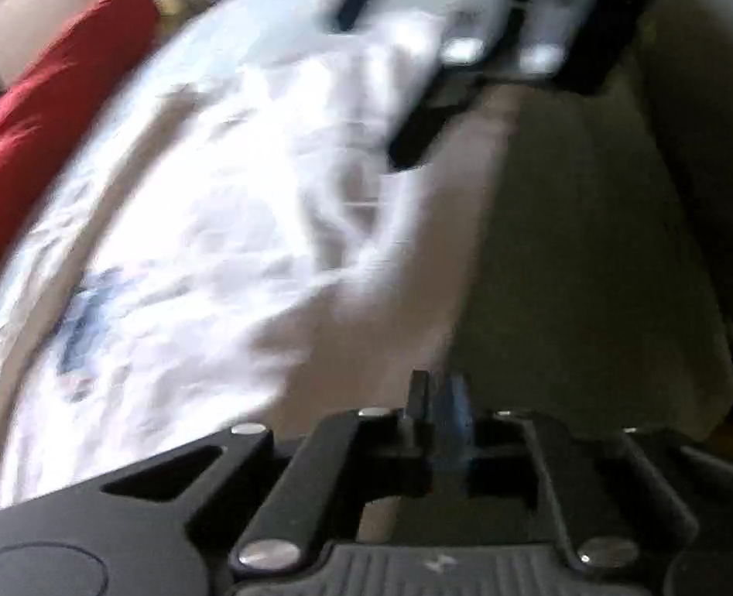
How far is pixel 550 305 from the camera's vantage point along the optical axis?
0.709 feet

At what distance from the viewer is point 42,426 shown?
306 mm

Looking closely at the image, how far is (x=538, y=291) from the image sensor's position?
0.697ft

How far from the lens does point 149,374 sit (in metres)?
0.25

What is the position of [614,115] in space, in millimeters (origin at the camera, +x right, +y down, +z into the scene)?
(129, -95, 271)

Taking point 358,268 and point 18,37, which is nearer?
point 358,268

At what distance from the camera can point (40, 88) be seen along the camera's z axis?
0.81m

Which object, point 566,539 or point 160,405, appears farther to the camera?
point 160,405

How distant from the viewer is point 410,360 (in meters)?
0.18

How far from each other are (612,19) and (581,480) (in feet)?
0.29

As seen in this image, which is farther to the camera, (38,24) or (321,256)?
(38,24)

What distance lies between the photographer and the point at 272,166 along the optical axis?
286 mm

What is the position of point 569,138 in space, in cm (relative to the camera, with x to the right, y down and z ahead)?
(9.1, -7.2, 24.3)

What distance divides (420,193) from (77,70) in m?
0.86

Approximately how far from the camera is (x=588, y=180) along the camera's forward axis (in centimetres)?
24.7

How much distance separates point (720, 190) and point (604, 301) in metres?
0.14

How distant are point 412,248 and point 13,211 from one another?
78.5cm
